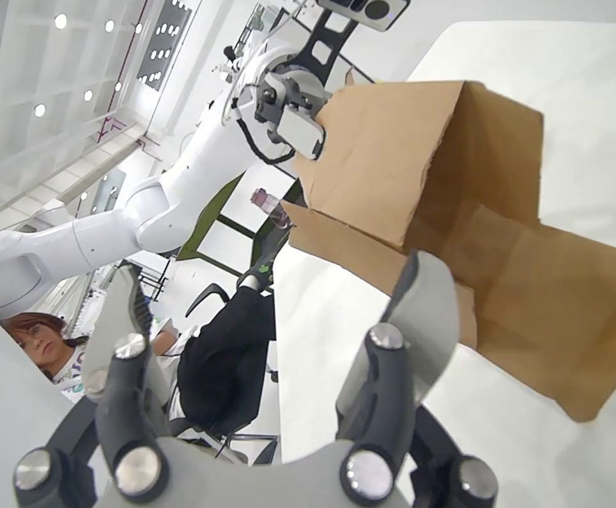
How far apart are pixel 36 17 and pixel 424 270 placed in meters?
5.97

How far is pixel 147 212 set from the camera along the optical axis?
477 millimetres

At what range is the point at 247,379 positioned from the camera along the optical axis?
82.1cm

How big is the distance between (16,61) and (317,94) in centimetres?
578.2

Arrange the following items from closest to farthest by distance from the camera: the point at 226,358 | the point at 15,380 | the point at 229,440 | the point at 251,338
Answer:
1. the point at 15,380
2. the point at 226,358
3. the point at 251,338
4. the point at 229,440

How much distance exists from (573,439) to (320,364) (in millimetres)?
294

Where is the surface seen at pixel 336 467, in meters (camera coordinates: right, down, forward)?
(0.006, 0.043, 0.060)

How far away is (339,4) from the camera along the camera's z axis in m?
0.23

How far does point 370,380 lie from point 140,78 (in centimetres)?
768.4

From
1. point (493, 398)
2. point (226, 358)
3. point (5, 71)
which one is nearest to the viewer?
point (493, 398)

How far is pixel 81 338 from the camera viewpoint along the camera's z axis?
3.092 ft

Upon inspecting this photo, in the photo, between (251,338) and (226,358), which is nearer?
(226,358)

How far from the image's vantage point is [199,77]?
18.755ft

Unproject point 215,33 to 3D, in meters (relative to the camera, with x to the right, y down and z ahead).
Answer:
(-1.714, -4.132, 5.388)

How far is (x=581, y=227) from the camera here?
24.4 centimetres

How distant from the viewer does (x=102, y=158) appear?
5706 mm

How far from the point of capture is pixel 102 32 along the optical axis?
4.80m

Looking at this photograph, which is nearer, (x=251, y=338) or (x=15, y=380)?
(x=15, y=380)

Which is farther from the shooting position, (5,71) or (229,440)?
(5,71)

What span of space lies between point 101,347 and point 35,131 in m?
6.71

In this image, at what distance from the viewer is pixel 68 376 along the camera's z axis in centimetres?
85.8

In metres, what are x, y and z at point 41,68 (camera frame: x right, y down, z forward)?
(-4.049, -2.856, 3.984)

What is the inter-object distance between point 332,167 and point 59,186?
6824mm
